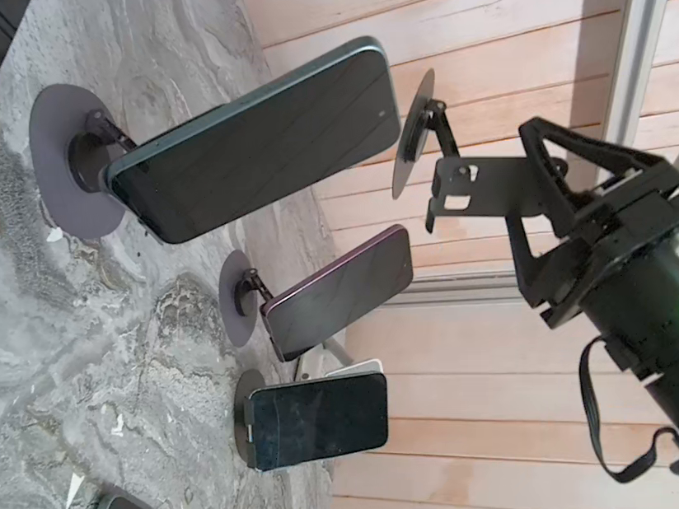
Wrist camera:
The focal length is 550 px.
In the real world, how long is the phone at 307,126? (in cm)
Approx. 14.5 centimetres.
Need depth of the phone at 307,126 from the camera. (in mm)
Approx. 276 millimetres.
